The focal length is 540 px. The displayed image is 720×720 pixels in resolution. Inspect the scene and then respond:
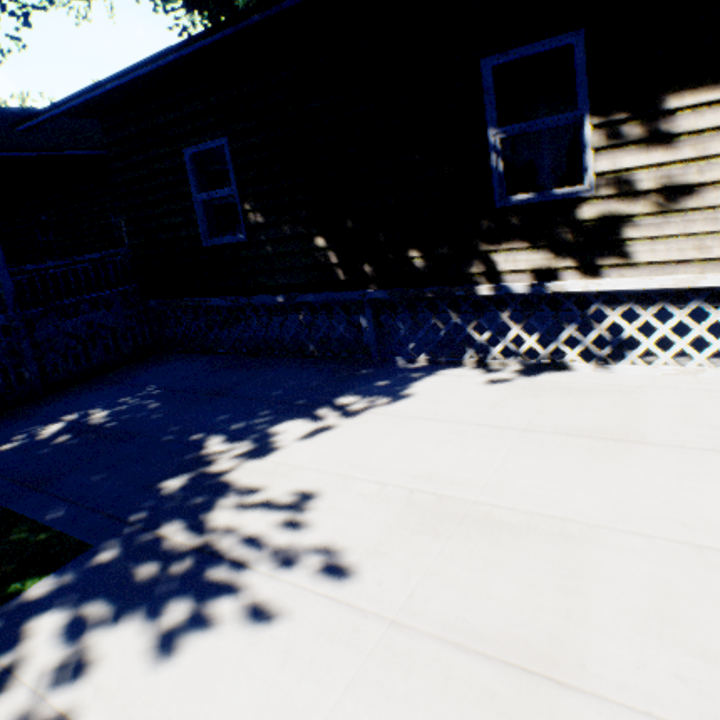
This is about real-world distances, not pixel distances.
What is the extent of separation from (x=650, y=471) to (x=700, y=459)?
41cm

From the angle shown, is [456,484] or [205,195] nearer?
[456,484]

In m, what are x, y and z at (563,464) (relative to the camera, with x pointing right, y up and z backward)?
(1.60, -0.81, -4.42)

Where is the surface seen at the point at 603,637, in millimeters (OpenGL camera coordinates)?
(1198, -1355, -2854)

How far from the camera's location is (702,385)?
5.42 meters

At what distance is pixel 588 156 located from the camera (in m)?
5.38

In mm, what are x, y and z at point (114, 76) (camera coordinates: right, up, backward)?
(-3329, 3852, -6790)

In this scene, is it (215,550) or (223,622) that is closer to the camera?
(223,622)

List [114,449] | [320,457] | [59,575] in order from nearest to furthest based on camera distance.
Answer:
[59,575] → [320,457] → [114,449]

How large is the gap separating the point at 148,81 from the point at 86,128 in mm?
8465

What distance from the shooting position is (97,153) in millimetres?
12039

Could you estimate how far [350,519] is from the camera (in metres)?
4.11

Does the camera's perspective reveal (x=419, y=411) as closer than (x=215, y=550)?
No

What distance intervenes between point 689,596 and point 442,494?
1663 mm

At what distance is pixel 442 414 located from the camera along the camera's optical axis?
18.6 ft

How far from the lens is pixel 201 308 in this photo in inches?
372

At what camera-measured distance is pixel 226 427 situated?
6.20 metres

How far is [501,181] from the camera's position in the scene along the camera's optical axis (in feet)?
19.5

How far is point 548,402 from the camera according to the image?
557cm

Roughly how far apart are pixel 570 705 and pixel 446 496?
177 centimetres

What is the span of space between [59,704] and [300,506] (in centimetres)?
194

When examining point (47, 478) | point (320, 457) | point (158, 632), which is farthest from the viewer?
point (47, 478)

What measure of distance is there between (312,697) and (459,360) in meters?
4.83
